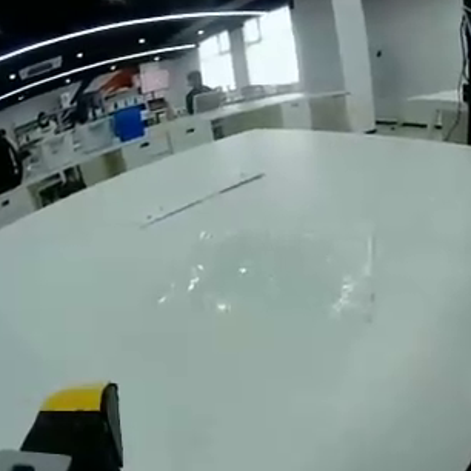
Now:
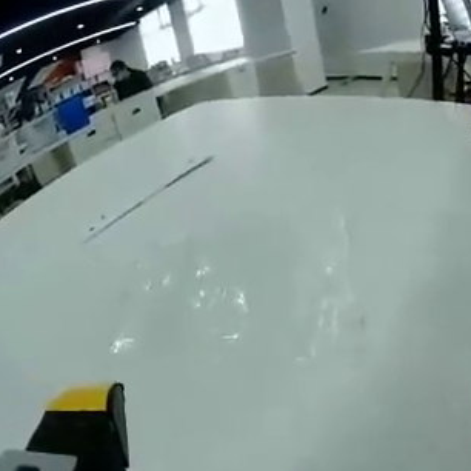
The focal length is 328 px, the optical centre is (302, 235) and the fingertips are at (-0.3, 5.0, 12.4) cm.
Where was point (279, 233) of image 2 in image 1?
[311, 241]
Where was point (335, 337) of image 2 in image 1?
[354, 339]
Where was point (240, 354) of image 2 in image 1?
[265, 349]
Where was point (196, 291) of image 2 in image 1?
[225, 291]
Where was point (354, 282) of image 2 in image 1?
[377, 291]
